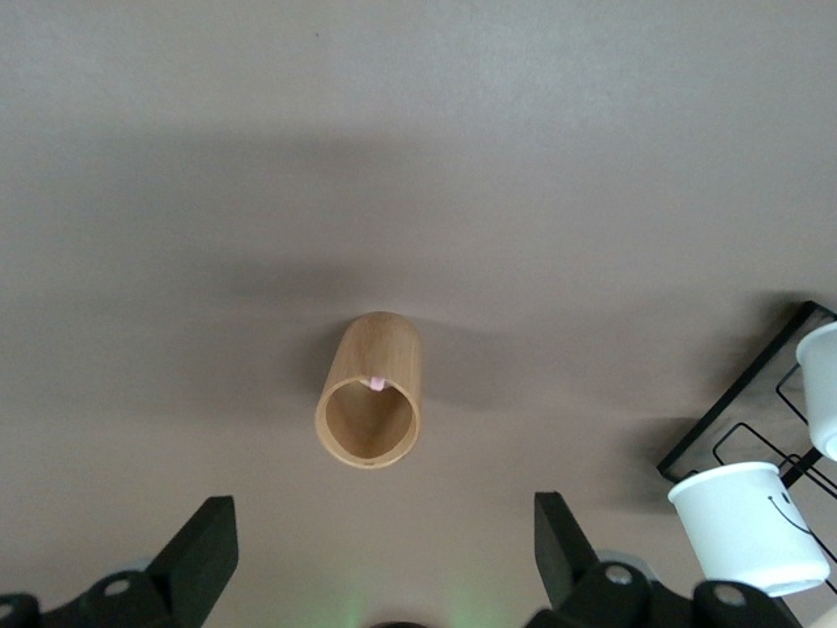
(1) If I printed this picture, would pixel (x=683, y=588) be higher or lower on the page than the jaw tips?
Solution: lower
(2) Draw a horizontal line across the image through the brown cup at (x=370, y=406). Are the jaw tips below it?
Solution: yes
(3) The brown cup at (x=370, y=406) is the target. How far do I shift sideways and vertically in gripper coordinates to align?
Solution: 1.3 inches to the left; 2.3 inches down
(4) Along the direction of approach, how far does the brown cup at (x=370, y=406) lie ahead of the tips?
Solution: ~11.7 inches
